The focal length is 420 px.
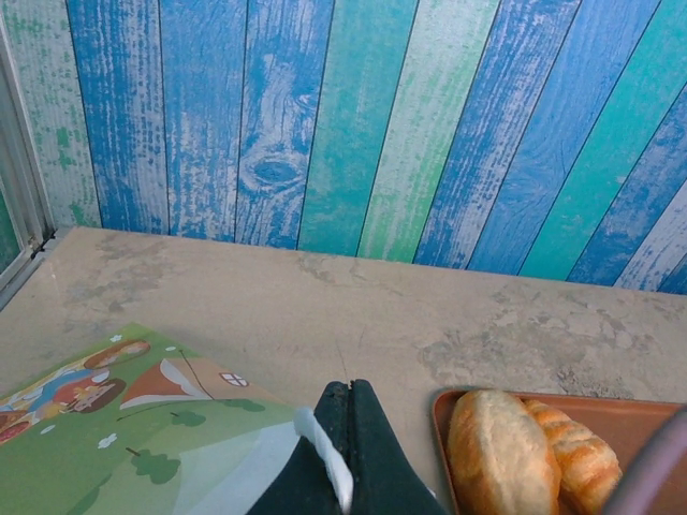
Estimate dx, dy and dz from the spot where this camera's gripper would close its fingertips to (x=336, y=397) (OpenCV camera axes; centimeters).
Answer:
(-0.2, -0.6, -1.3)

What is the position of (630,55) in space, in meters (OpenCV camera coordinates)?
(0.361, -0.257, 0.525)

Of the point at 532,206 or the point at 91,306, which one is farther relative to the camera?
the point at 532,206

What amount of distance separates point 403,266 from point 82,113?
0.48 meters

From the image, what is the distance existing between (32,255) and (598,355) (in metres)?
0.77

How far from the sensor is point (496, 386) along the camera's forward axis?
49.0 cm

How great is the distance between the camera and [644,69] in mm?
535

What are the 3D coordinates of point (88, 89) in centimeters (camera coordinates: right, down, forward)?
(-30.9, -20.3, 49.9)

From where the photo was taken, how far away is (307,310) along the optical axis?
0.53 meters

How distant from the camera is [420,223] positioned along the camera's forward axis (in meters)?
0.65

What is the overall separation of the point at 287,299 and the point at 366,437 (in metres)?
0.48

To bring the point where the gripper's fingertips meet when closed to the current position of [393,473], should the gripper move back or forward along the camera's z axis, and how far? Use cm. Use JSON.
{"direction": "back", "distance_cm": 3.8}

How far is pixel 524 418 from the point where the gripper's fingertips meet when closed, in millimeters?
345

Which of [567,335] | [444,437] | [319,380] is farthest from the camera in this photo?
[567,335]

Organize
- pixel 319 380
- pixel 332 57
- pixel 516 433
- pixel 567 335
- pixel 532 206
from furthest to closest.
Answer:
pixel 532 206 → pixel 567 335 → pixel 332 57 → pixel 319 380 → pixel 516 433

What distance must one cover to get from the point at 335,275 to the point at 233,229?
0.17 metres

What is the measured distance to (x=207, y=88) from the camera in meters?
0.51

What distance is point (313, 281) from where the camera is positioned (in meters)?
0.58

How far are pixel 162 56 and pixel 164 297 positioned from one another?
285 millimetres

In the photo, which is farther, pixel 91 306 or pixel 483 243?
pixel 483 243

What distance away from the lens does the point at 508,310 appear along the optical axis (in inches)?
23.96

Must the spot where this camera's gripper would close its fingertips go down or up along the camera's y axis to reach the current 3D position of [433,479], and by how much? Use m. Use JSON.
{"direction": "down", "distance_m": 0.172}

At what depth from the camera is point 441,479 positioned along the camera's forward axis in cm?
38.7

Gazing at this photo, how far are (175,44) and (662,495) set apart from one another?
2.318 feet

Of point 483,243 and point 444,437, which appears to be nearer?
point 444,437

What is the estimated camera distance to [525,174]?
0.61m

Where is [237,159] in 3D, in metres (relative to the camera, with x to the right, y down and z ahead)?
(-0.146, -0.134, 0.566)
